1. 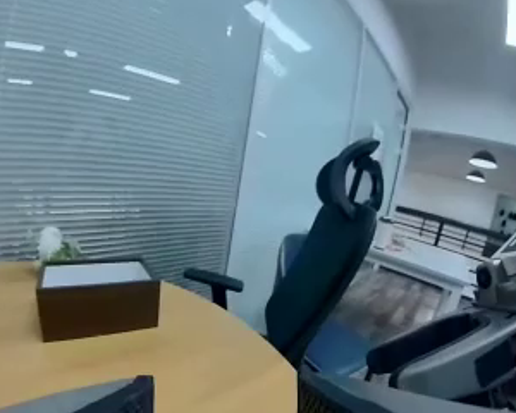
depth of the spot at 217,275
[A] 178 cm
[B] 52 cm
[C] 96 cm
[C] 96 cm
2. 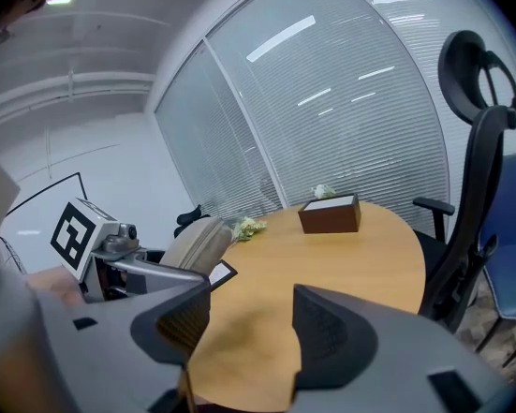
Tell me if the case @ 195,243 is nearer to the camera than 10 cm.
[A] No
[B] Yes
[A] No
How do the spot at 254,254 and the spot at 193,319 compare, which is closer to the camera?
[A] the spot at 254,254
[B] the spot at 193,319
[B] the spot at 193,319
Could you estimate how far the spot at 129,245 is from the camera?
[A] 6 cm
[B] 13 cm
[B] 13 cm
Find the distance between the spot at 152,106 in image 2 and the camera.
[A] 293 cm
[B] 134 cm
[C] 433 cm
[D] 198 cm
[B] 134 cm
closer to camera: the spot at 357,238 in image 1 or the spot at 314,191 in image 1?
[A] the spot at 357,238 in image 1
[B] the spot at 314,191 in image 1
[A] the spot at 357,238 in image 1
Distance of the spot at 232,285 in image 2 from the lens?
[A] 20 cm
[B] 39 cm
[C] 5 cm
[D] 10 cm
[B] 39 cm
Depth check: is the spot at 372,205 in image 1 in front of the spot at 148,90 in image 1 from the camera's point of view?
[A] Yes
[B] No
[A] Yes
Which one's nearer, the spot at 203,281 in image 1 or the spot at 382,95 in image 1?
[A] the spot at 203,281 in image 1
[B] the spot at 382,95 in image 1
[A] the spot at 203,281 in image 1
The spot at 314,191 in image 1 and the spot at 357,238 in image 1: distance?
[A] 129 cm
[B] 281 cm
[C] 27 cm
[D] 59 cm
[A] 129 cm
